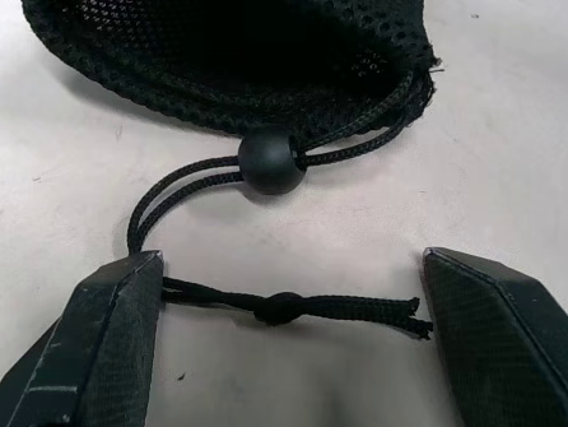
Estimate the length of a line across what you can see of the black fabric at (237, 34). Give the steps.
Physical size ≈ 8.7 cm
Edge pixels: (37, 34), (426, 34)
Apparent size = 426 − 37 = 389 px
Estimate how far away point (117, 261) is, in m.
0.10
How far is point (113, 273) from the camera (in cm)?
9.0
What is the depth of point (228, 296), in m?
0.10
